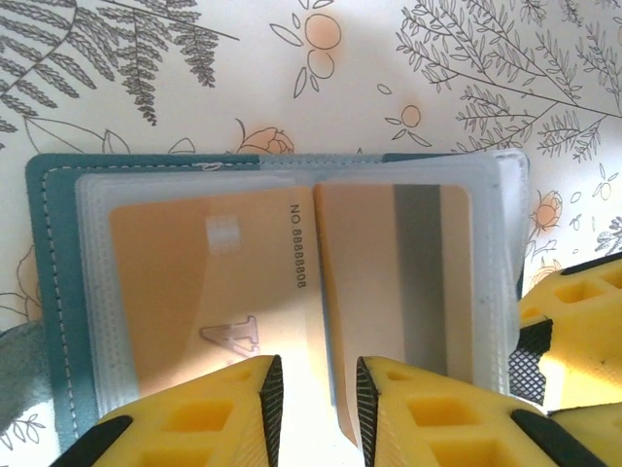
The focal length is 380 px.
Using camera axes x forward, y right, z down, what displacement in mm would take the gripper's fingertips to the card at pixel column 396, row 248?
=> (-1, 18, -31)
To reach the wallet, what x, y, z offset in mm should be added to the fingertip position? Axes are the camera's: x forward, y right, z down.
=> (8, -36, -26)
